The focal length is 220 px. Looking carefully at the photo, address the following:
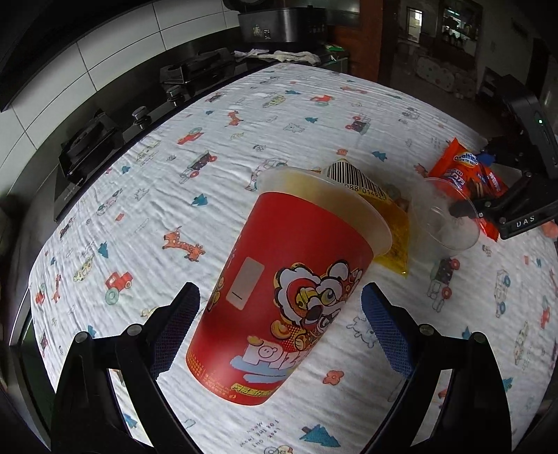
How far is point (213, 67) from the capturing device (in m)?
0.53

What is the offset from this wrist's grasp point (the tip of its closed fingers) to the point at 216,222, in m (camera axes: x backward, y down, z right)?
(-0.063, -0.038, -0.059)

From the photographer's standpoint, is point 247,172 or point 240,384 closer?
point 240,384

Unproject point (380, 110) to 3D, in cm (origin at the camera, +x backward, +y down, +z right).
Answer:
(-27.7, -18.0, 15.6)

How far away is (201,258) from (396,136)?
10.71 inches

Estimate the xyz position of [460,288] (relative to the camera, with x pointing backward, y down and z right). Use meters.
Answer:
(-0.133, 0.055, 0.155)

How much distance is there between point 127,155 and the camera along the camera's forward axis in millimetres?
293

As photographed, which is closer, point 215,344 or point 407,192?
point 215,344

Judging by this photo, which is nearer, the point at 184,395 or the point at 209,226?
the point at 184,395

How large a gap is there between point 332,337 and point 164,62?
3.297 feet

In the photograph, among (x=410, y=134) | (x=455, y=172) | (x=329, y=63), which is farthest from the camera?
(x=329, y=63)

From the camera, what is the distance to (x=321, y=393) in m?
0.11

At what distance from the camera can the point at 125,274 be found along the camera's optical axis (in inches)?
6.79

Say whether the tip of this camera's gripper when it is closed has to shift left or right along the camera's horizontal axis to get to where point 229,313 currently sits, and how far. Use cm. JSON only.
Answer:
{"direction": "left", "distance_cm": 2.3}

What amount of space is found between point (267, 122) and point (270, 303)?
0.26 meters

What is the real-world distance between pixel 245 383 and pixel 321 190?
0.312 ft

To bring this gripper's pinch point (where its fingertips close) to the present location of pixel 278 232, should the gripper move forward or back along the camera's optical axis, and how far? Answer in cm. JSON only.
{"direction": "back", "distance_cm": 3.7}

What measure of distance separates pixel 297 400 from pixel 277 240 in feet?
0.37

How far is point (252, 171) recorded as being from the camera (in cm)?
22.3

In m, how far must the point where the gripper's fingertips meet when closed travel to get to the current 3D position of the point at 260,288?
0.04

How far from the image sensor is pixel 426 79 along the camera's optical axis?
7.435 ft

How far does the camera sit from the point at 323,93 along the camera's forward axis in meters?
0.32

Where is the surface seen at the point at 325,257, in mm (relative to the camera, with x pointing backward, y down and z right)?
(-89, 14, 19)

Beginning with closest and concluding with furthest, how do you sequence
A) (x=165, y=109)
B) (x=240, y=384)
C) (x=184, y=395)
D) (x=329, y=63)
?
(x=240, y=384) → (x=184, y=395) → (x=165, y=109) → (x=329, y=63)

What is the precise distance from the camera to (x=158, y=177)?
0.792 ft

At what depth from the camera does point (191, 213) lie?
20.2 centimetres

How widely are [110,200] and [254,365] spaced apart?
0.979 ft
